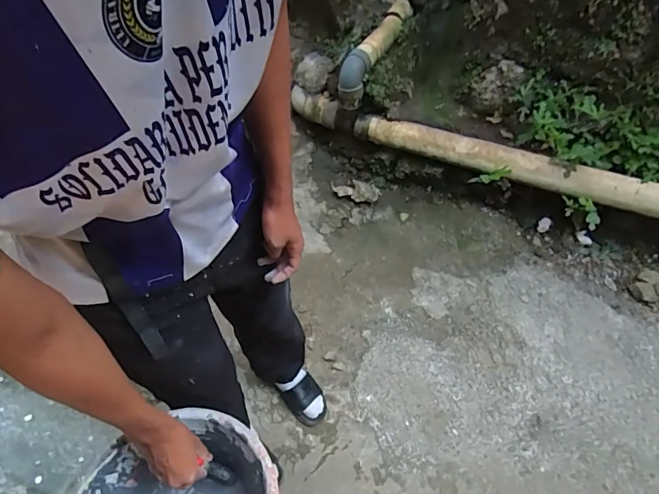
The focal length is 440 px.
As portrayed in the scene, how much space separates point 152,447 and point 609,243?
1.802m

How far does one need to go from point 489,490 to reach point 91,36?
1396 millimetres

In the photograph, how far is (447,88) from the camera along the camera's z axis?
180.0 cm

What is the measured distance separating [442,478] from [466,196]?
1058mm

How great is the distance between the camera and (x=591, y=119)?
5.153 feet

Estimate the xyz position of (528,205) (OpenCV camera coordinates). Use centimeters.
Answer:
(80.8, -16.5, 181.8)

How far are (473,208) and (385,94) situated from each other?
22.47 inches

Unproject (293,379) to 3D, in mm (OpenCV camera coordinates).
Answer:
(-110, 409, 1315)

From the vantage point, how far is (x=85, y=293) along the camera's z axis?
510mm

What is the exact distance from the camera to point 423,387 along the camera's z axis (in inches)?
54.72

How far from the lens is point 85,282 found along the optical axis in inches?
19.83

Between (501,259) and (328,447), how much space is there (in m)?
0.966

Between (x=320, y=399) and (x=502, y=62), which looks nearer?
(x=320, y=399)

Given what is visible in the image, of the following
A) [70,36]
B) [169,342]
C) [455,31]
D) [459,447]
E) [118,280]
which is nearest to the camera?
[70,36]

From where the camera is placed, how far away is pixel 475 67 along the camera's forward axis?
1.680 meters

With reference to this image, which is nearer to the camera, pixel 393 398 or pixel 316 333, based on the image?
pixel 393 398

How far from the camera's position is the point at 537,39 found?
5.077 ft

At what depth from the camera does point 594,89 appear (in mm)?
1543

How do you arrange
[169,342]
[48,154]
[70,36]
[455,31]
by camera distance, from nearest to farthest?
1. [70,36]
2. [48,154]
3. [169,342]
4. [455,31]

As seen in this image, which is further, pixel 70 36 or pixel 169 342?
pixel 169 342

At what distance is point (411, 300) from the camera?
1583 mm

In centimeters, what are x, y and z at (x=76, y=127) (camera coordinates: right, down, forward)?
(-15.5, -7.3, 27.0)

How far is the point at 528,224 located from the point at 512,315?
0.435 metres
